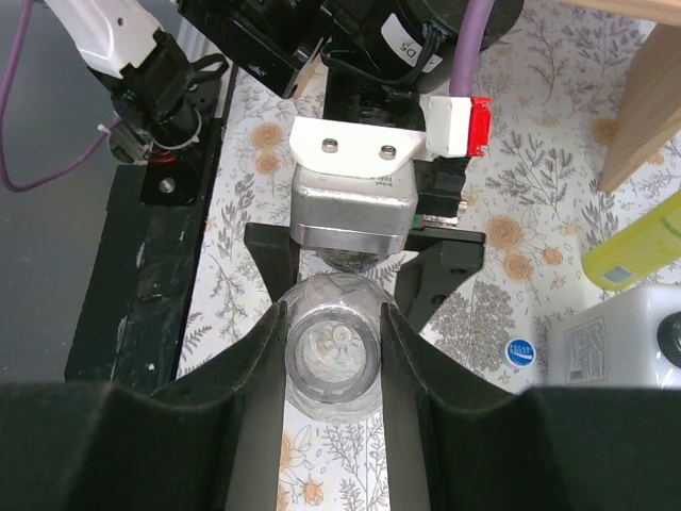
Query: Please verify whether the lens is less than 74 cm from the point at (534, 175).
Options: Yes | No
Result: Yes
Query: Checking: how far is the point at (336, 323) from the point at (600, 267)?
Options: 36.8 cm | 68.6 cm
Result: 36.8 cm
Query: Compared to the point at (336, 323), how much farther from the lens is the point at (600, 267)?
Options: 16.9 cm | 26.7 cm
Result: 26.7 cm
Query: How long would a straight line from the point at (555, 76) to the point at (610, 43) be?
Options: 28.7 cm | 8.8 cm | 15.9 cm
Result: 8.8 cm
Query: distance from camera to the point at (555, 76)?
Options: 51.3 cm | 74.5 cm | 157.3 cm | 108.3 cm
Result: 51.3 cm
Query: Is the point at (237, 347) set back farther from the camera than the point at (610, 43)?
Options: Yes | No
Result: No
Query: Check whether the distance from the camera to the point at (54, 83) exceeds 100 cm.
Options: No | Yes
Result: No
